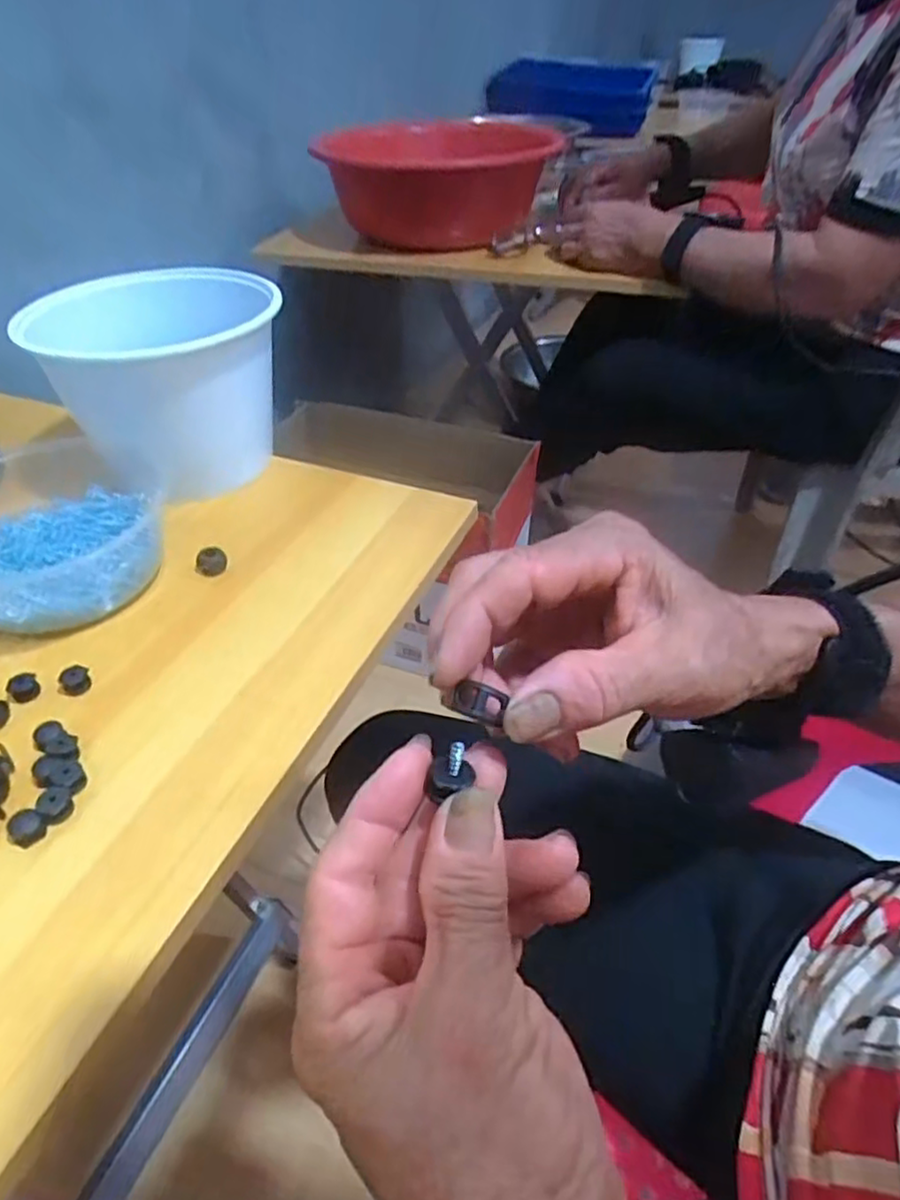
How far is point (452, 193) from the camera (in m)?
0.88
